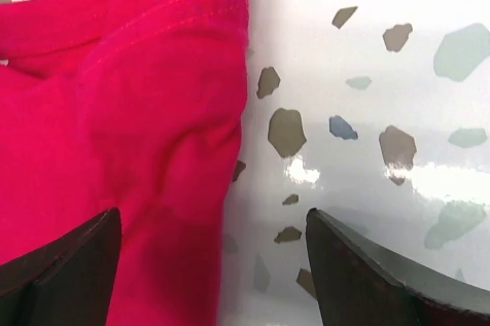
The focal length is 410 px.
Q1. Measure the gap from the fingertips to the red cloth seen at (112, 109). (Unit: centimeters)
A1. 5.5 centimeters

